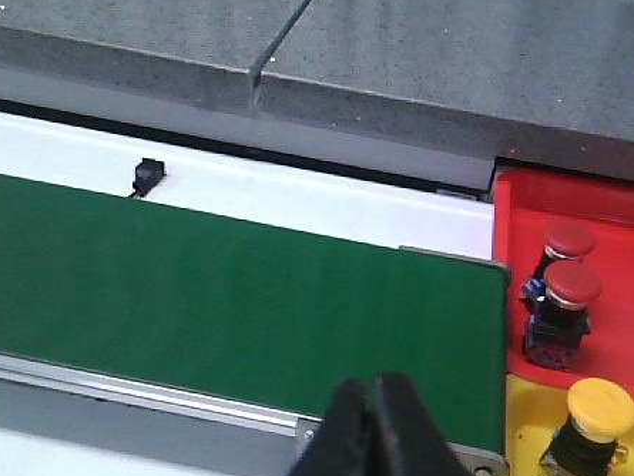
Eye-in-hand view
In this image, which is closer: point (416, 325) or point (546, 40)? point (416, 325)
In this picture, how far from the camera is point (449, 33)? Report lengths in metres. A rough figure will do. 0.71 meters
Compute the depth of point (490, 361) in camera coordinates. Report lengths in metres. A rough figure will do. 0.41 meters
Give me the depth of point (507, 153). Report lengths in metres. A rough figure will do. 0.60 meters
